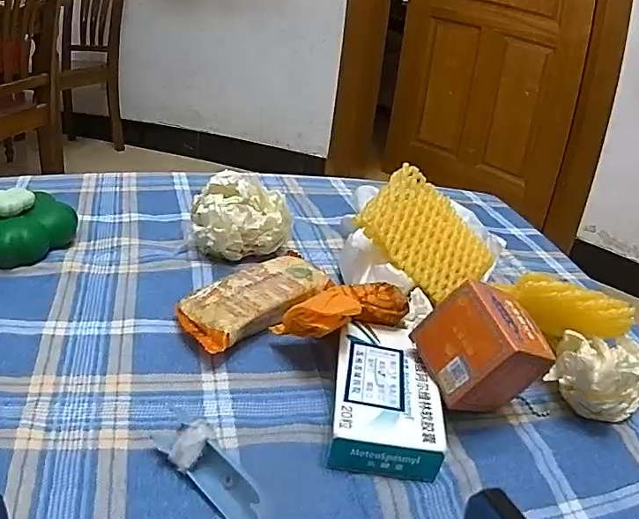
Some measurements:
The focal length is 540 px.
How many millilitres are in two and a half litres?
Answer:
2,500 millilitres
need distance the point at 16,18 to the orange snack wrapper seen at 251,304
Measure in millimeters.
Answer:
1380
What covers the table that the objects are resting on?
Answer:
The table is covered with a blue plaid cloth.
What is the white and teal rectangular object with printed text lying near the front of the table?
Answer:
It is a medicine box.
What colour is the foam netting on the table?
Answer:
Yellow
